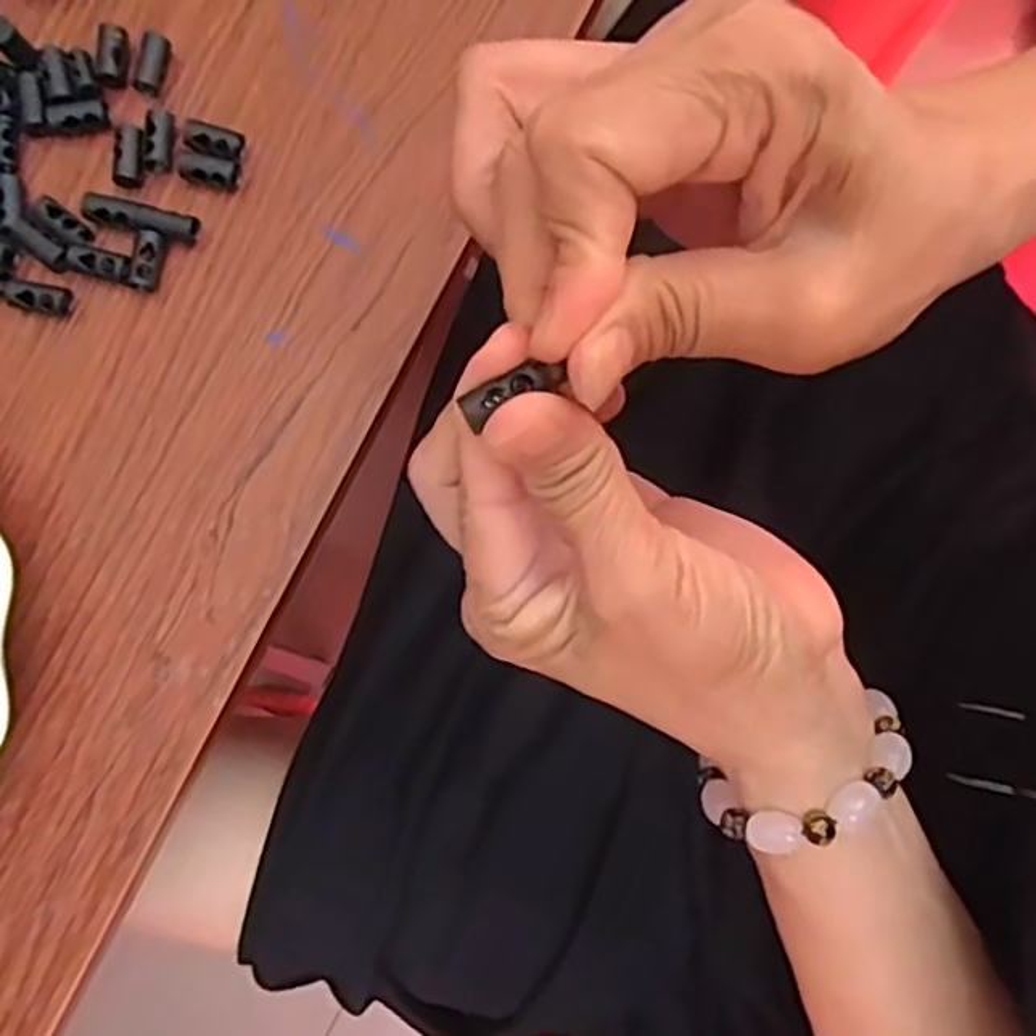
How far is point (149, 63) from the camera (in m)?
0.295
